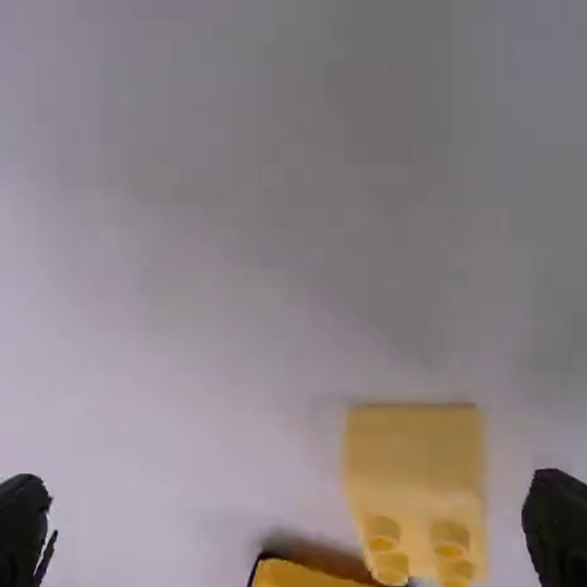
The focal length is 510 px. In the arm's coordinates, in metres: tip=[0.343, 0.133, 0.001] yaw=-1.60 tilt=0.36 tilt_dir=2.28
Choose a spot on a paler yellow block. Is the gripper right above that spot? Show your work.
Paler yellow block: pixel (414, 457)
Going straight down, the gripper lands at: (333, 354)
Error right in the image: about 0.023 m
Error up in the image: about -0.015 m
Image right, in the arm's axes = (cos(yaw), sin(yaw)) = (cos(-1.60), sin(-1.60)) = (-0.029, -1.000)
Image up, in the arm's axes = (-sin(yaw), cos(yaw)) = (1.000, -0.029)
Move = error right * image right + error up * image up = 0.023 * (-0.029, -1.000) + (-0.015) * (1.000, -0.029) = (-0.016, -0.023) m
New position = tip + move = (0.343, 0.133) + (-0.016, -0.023) = (0.327, 0.110) m
Distance to move = sqrt((-0.016)^2 + (-0.023)^2) = 0.028 m
Lined up (within 0.02 m)? 0.028 >= 0.02, so no
